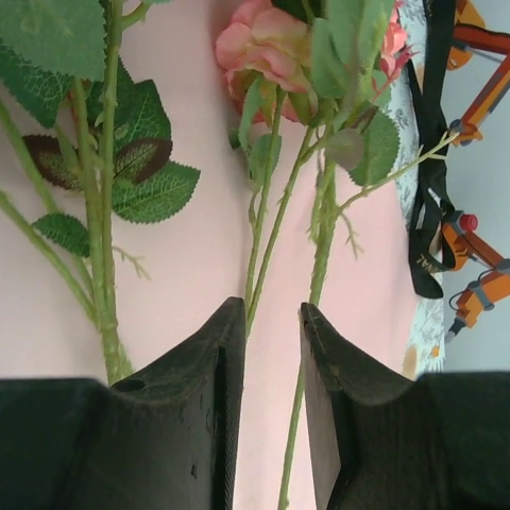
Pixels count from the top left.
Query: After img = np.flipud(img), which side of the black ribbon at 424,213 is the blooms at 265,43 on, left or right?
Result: left
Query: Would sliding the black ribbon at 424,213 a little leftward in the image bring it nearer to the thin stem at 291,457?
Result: yes
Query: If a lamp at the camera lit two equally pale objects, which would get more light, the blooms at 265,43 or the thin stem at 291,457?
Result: the blooms
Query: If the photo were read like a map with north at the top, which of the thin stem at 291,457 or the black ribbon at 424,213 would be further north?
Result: the black ribbon
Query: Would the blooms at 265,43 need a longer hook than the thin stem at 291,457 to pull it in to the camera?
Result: no
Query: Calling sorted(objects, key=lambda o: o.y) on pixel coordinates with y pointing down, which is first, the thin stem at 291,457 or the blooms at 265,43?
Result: the blooms
